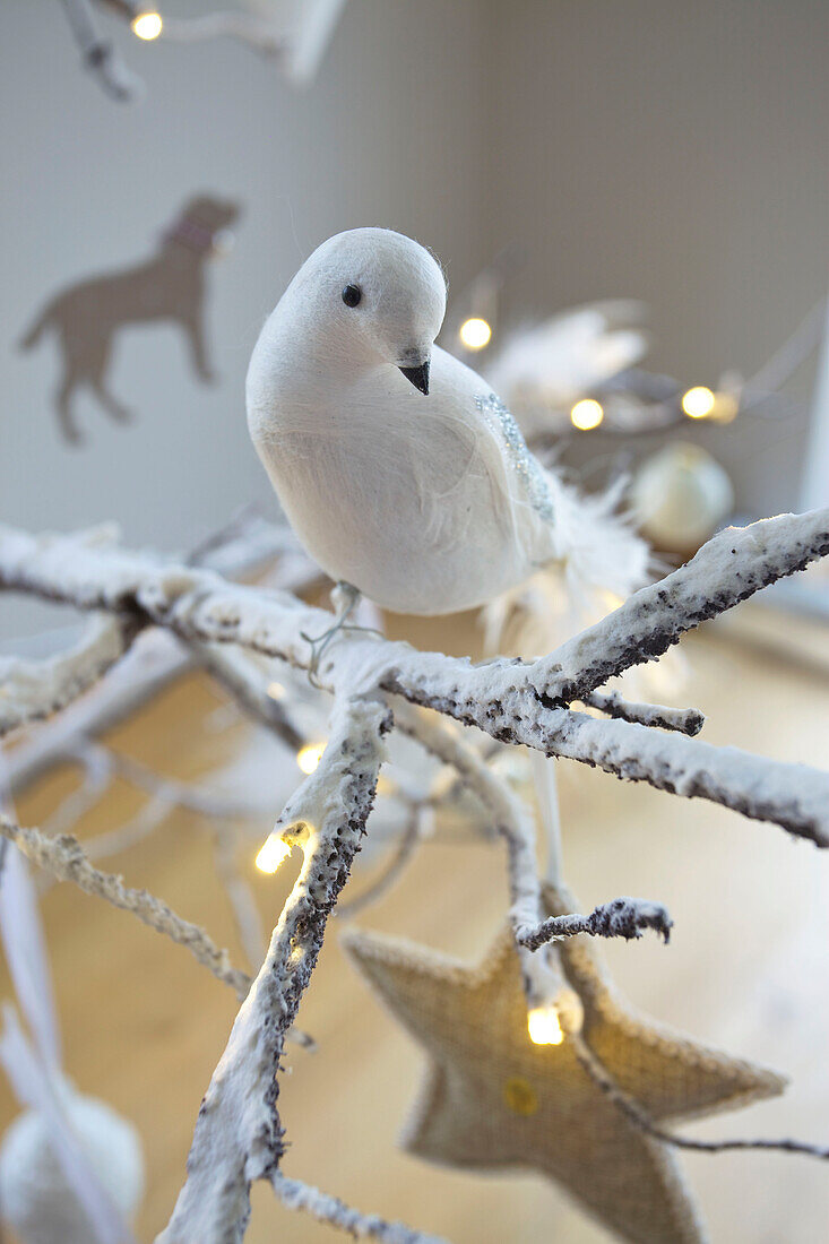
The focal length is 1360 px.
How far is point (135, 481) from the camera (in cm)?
88.7
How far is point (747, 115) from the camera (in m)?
0.87
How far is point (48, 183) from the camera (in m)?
0.73
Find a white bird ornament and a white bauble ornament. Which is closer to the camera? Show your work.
White bird ornament: at (411, 446), depth ~ 24.5 cm
White bauble ornament: at (681, 497), depth ~ 72.2 cm
Comparison: 24.5 < 72.2
Closer: white bird ornament
